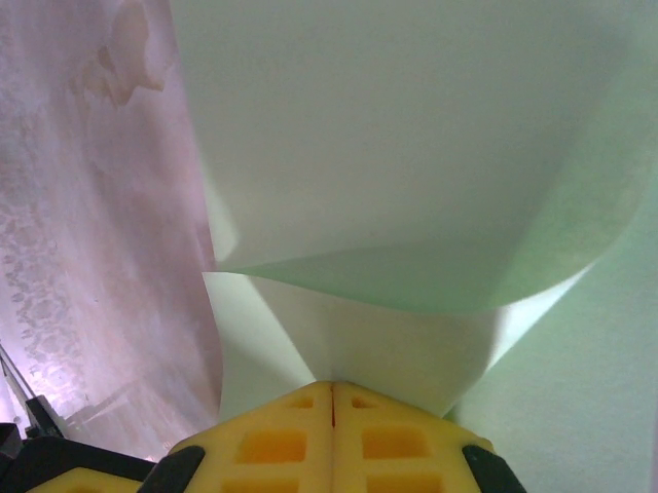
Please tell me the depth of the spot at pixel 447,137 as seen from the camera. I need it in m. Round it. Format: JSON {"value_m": 0.06}
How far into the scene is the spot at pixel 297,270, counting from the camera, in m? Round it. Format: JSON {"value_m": 0.09}
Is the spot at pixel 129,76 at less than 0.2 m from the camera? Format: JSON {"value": true}
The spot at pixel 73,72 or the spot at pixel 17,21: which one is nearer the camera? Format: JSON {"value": "spot at pixel 73,72"}
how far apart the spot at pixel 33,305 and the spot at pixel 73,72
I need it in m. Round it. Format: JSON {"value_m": 0.24}
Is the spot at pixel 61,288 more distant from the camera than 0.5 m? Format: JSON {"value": false}
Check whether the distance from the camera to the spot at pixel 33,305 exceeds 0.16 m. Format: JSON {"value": true}
